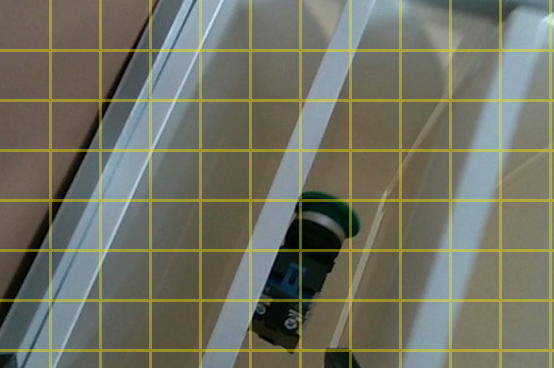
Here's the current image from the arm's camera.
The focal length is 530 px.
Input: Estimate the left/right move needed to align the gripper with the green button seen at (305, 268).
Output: 2.4 inches right
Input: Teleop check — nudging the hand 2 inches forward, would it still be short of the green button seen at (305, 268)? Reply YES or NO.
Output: YES
